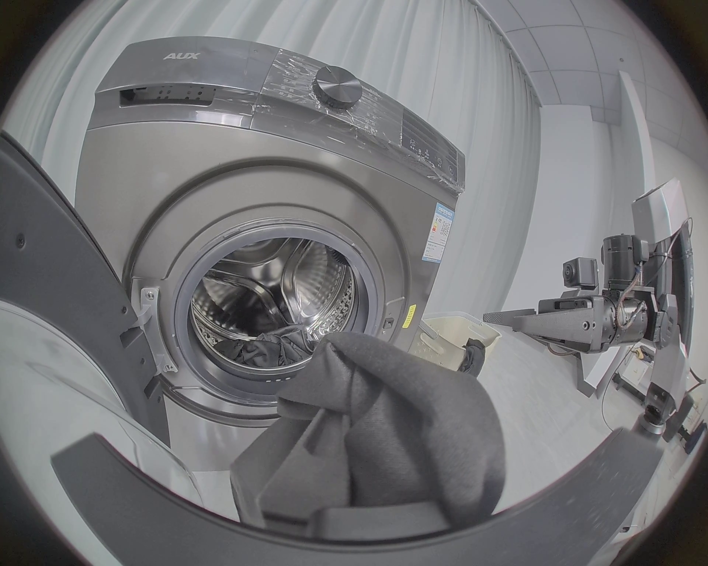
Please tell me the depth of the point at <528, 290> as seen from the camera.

about 1.674 m

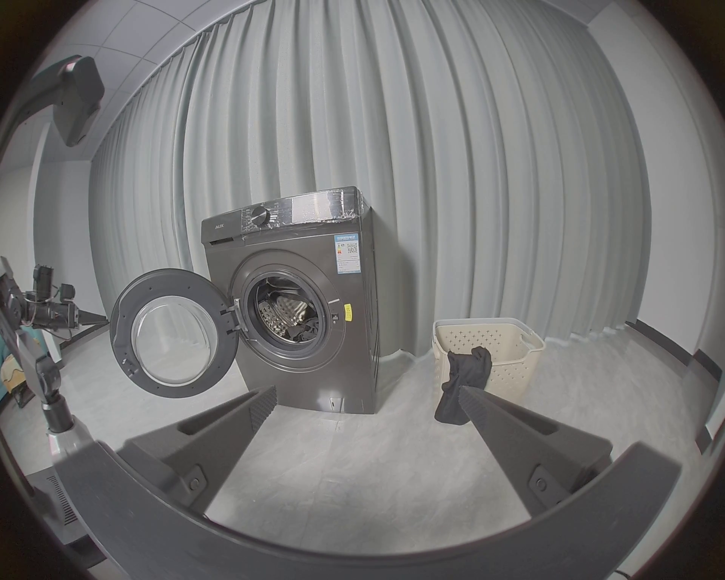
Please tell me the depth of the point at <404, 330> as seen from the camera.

about 1.100 m

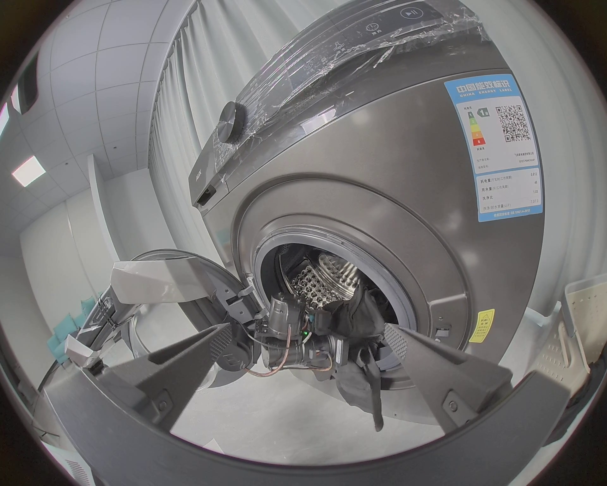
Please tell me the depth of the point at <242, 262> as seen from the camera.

about 0.377 m

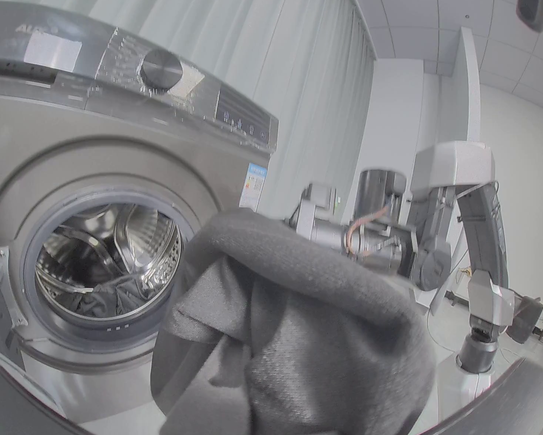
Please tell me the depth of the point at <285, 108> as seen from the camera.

about 1.040 m

